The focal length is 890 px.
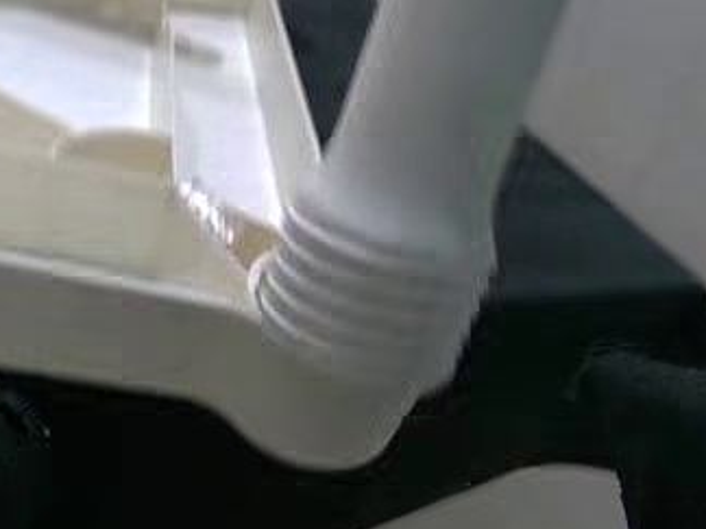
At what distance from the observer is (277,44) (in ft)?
1.336

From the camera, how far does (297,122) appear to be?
34.7cm

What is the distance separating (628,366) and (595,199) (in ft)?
1.177

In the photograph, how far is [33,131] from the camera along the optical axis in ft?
0.864

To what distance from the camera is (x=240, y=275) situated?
0.782 feet

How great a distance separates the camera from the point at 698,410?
8.7 cm

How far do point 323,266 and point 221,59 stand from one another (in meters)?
0.241

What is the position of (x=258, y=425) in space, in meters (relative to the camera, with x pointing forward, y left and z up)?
(0.232, 0.025, -0.043)

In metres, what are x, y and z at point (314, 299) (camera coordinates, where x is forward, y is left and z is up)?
(0.214, 0.009, -0.008)

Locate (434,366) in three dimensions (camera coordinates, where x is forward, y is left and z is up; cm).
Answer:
(22.8, -2.1, -2.6)

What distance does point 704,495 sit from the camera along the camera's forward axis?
0.084m

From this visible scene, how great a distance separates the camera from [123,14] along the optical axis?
43.6 cm

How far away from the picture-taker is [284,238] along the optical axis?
22.1cm

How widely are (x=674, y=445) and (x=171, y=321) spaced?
15.4cm

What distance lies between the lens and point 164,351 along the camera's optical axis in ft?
0.741
